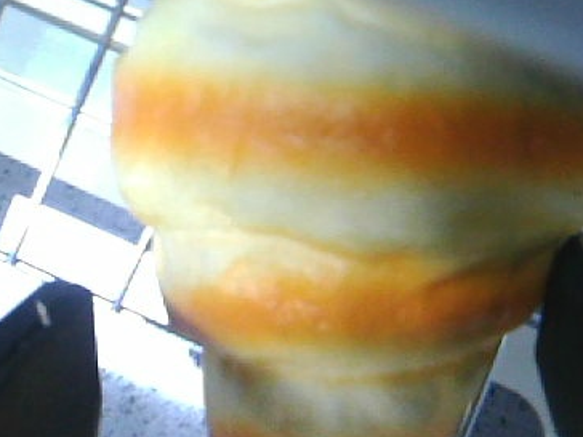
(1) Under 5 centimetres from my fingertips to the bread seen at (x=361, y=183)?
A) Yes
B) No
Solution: A
